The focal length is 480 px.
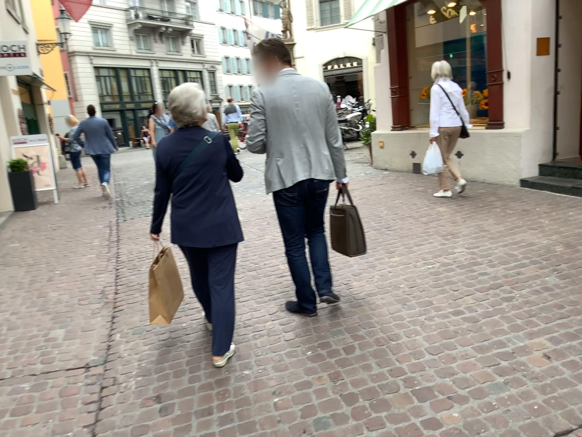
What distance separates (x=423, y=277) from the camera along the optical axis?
3617 millimetres

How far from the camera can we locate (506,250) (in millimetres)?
3908

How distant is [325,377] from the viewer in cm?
255

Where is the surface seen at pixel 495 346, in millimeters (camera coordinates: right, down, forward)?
(1131, 685, 2604)

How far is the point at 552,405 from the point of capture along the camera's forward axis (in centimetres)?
211

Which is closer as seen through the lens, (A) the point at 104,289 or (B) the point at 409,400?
(B) the point at 409,400

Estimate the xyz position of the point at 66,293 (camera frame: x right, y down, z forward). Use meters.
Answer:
(-1.95, 0.66, 4.28)

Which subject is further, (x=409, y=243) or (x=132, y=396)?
(x=409, y=243)

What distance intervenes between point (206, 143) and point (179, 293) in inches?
41.0

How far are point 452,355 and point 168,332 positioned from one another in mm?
1876

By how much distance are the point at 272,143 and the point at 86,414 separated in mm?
1802

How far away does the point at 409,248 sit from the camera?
4.28 meters

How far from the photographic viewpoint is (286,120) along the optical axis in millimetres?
2852

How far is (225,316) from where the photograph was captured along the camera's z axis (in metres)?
2.90

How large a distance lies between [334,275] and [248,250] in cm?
125

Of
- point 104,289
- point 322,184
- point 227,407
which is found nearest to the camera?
point 227,407

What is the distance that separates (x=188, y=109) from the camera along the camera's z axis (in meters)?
2.59

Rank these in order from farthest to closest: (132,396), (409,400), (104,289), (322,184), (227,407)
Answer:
(104,289) > (322,184) > (132,396) > (227,407) > (409,400)

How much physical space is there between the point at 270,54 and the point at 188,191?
965 mm

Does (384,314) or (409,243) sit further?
(409,243)

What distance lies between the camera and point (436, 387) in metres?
2.33

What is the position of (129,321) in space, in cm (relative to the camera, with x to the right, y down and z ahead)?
(-117, 77, 362)

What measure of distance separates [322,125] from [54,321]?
8.36 ft
